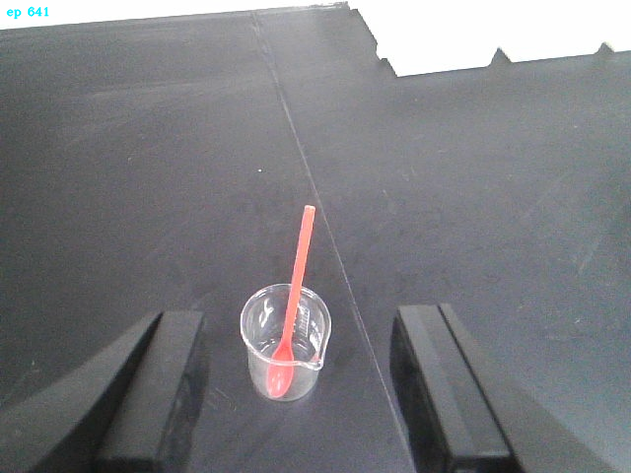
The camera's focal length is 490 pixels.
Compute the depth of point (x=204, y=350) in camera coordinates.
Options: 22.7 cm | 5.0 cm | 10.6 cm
10.6 cm
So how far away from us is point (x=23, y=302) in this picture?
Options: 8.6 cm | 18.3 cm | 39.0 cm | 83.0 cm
39.0 cm
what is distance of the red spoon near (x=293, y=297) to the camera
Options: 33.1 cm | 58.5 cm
33.1 cm
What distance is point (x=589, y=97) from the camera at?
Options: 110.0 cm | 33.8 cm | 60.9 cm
60.9 cm
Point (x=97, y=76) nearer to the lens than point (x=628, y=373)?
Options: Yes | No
No
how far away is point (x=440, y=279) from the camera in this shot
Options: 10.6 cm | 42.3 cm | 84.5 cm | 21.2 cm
42.3 cm
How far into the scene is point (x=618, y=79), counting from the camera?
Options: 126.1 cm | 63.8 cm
63.8 cm
